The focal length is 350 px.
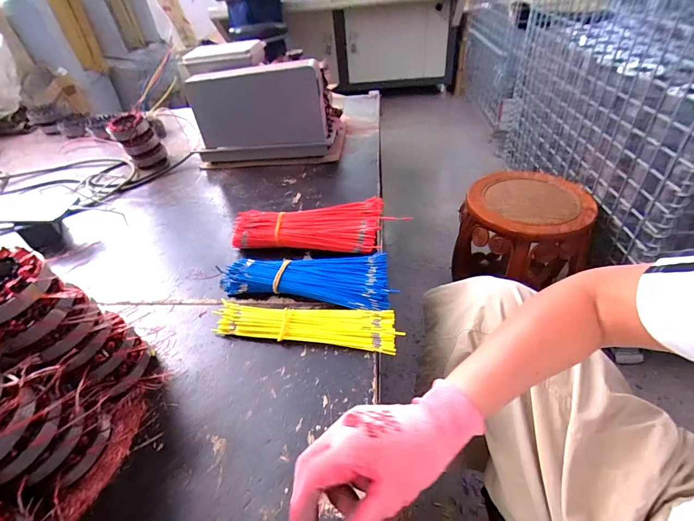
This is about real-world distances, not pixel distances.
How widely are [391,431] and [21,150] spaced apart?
138.6cm

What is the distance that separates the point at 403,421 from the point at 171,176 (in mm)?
819

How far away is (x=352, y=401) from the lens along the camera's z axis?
0.39 metres

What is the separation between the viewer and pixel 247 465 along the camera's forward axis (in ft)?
1.17

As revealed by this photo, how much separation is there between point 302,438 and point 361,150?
0.67 m

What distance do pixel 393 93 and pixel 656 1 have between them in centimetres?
184.0

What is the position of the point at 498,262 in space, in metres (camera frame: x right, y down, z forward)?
(0.531, 0.007, 1.241)

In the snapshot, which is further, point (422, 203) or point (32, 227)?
point (422, 203)

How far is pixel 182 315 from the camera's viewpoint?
51.0cm

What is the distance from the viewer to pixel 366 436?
0.841ft

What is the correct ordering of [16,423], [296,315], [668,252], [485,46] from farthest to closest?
[485,46], [668,252], [296,315], [16,423]

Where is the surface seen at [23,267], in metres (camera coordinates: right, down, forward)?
(-0.293, 0.007, 0.321)

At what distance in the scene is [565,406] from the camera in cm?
42.2

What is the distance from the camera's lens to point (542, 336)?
0.33m

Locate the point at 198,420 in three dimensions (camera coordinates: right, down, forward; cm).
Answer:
(-16.7, 18.0, 39.9)

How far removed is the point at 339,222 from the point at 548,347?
35.2 cm

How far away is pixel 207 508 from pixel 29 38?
1982 millimetres

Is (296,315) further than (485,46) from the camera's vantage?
No

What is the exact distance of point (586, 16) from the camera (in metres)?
1.05

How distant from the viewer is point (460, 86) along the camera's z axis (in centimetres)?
231.1

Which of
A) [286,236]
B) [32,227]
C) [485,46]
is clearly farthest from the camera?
[485,46]

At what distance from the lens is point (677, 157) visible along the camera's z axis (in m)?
0.68
